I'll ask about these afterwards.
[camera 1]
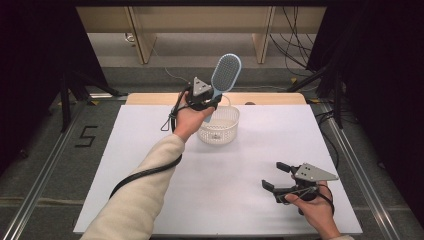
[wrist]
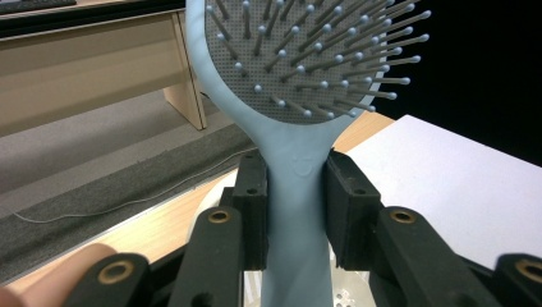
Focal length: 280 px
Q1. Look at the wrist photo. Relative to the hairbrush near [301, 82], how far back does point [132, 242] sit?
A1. 24.4 centimetres

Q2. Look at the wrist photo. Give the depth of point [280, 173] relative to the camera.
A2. 9.2 centimetres

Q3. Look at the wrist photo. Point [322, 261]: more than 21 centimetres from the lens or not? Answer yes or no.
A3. no

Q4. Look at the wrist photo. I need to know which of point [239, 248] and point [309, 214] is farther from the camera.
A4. point [309, 214]

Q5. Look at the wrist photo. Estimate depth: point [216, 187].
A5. 39.8 centimetres

